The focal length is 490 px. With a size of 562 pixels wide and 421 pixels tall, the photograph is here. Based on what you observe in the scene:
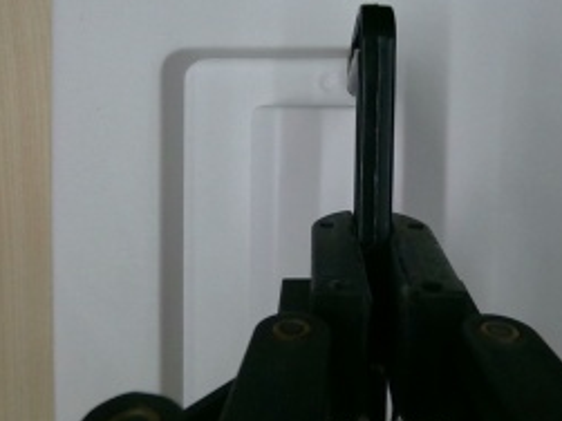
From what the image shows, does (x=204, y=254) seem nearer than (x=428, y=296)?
No

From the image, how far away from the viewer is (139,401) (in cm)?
6.0

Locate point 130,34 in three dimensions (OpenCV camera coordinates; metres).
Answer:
(-0.085, -0.100, 0.284)

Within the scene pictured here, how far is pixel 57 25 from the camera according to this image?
0.29 m

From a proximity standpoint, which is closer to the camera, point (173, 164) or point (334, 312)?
point (334, 312)

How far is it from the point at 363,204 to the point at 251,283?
0.647ft

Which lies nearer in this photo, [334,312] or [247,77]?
[334,312]

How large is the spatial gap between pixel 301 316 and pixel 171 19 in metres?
0.25

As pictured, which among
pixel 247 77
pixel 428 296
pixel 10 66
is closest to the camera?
pixel 428 296

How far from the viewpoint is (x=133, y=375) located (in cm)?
30.3

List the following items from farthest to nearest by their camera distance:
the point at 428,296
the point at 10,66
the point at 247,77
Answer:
the point at 10,66 → the point at 247,77 → the point at 428,296

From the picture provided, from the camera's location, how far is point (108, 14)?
0.933 feet

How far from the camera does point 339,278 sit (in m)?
0.08

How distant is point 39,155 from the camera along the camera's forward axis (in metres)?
0.30

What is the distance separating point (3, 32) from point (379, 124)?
0.29 m

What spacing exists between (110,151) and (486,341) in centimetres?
26.4

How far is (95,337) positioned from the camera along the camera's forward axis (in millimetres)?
304

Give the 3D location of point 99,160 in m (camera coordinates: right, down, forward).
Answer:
(-0.106, -0.030, 0.294)

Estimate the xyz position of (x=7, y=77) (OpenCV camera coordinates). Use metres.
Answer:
(-0.161, -0.079, 0.299)

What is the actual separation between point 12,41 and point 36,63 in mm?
19

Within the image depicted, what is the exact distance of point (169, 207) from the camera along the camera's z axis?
0.956 feet

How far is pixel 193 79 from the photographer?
0.28 meters
